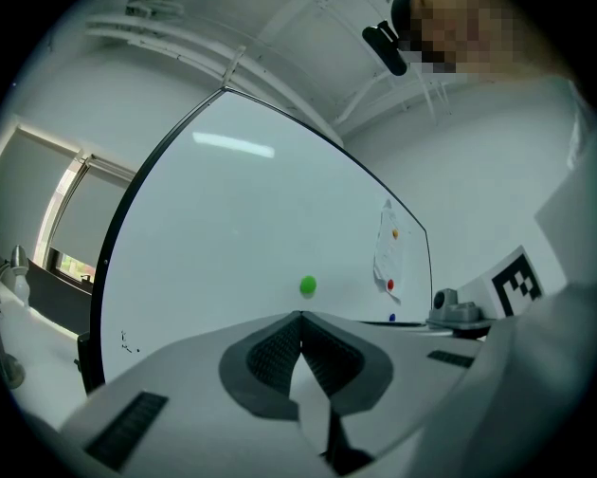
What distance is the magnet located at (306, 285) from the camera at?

It's about 229 millimeters away.

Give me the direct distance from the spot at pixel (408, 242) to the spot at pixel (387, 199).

It's about 228 millimeters.

